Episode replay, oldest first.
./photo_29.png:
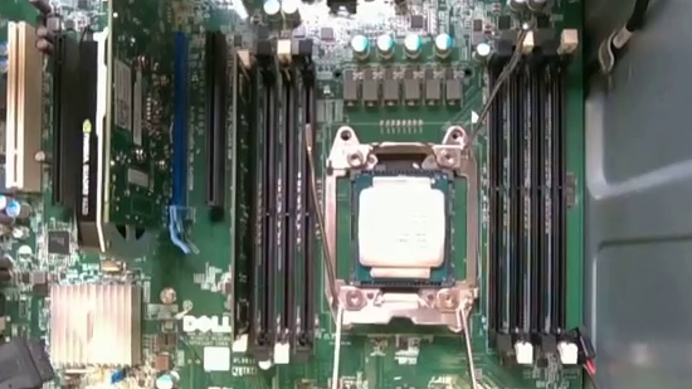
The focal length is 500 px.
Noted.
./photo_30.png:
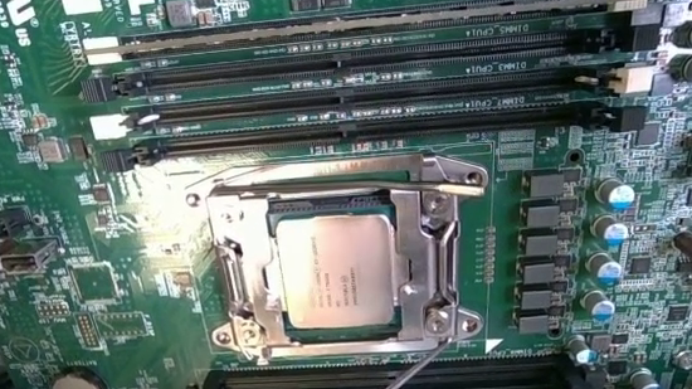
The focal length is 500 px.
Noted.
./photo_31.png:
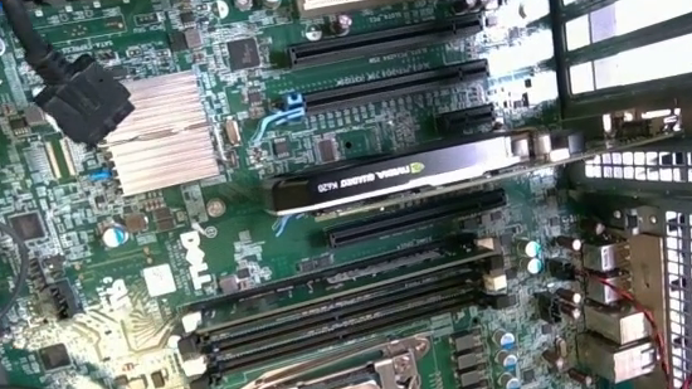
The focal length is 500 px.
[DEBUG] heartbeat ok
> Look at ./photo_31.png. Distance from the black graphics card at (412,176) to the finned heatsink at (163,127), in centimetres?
about 10.7 cm
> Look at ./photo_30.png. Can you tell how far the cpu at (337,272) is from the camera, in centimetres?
about 17.2 cm
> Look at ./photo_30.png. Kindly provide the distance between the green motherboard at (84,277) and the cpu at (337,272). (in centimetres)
about 9.7 cm
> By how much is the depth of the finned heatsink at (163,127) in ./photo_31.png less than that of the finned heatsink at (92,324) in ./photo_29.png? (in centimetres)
4.7 cm
